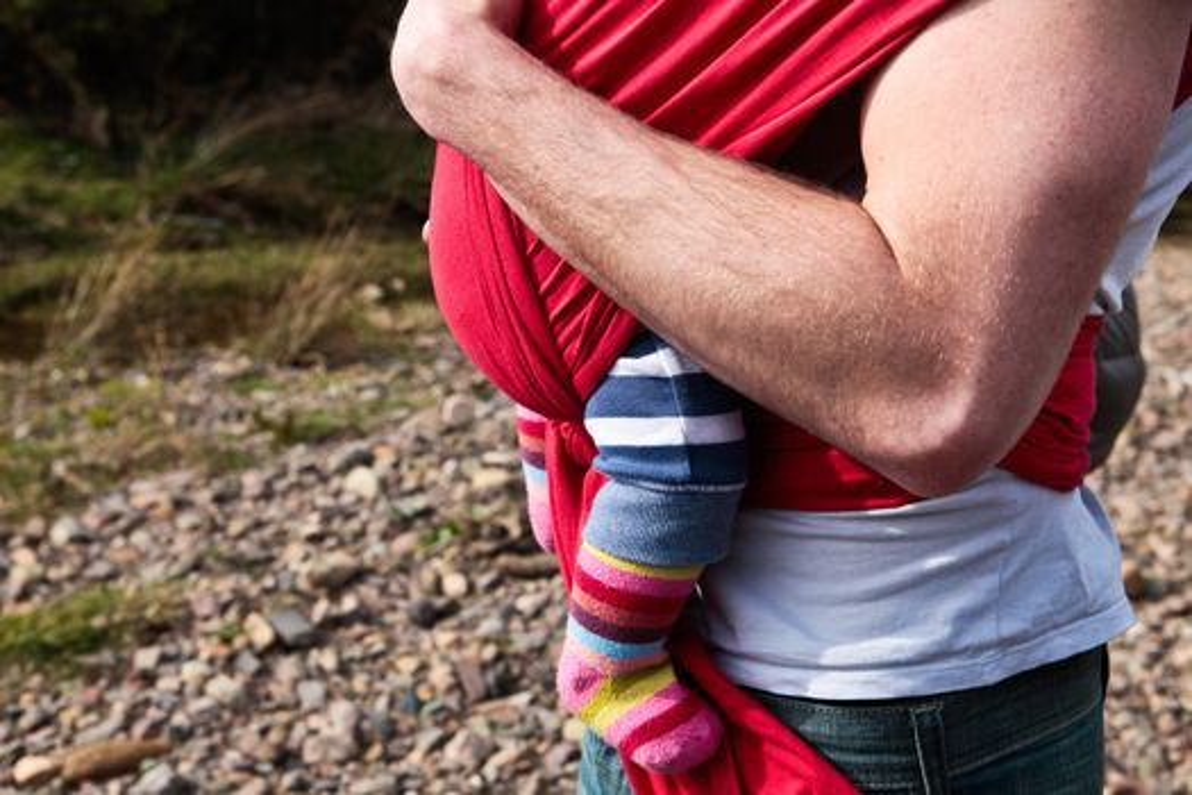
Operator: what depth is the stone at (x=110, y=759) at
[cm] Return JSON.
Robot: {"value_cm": 257.0}
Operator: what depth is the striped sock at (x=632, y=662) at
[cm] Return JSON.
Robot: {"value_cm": 126.9}
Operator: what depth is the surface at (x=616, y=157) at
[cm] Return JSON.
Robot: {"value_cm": 113.3}
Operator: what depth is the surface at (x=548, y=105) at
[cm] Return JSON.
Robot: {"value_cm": 115.1}
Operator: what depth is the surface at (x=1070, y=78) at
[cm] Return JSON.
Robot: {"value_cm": 106.6}
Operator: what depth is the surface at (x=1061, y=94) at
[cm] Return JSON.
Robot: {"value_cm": 106.5}
